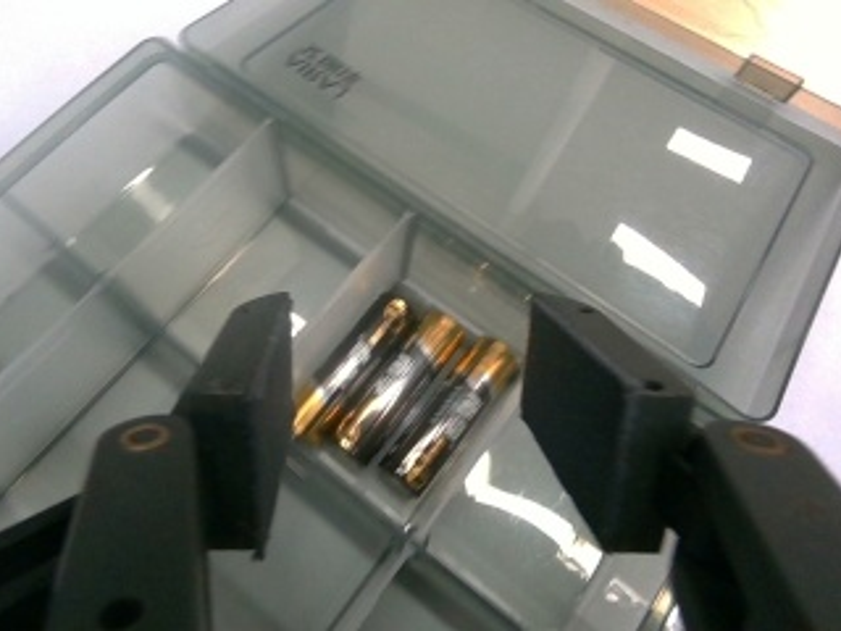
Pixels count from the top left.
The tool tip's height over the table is 6 cm.
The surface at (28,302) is 0 cm above the table.
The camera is 17 cm above the table.
